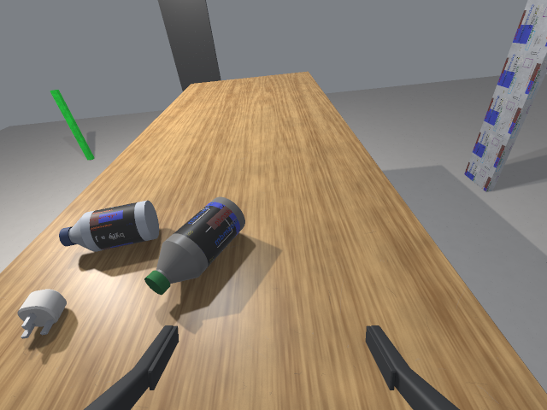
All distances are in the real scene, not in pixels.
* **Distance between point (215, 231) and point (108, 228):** 175 millimeters
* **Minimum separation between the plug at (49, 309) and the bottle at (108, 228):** 82 millimeters
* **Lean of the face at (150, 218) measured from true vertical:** 0 deg
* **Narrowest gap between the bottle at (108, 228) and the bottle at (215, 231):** 59 millimeters
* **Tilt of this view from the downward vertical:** 54 deg
